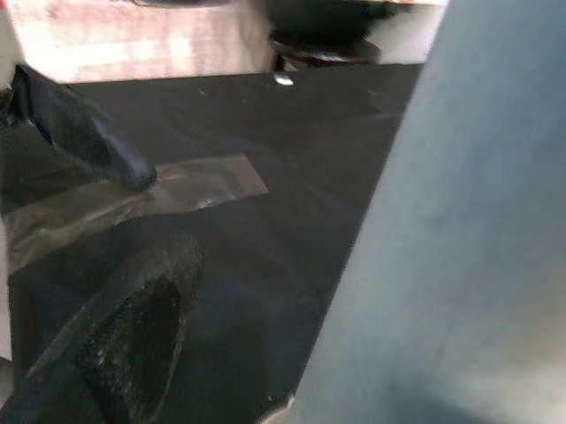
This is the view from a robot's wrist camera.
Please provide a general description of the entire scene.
Two dark gripper fingers extend from the left over a flat black surface, on which a shiny, translucent brownish strip lies. A large, smooth, blue-grey object fills much of the right side. In the background there is a pale pinkish area and a blurred dark object.

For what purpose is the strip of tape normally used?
Sticking or sealing things together.

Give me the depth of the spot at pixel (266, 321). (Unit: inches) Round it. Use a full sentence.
The range from the camera to the spot at pixel (266, 321) is 7 in.

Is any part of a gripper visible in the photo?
Yes, its dark fingers are visible.

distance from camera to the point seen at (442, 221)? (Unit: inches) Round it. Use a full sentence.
Looking through the camera, the point seen at (442, 221) is about 2 in away.

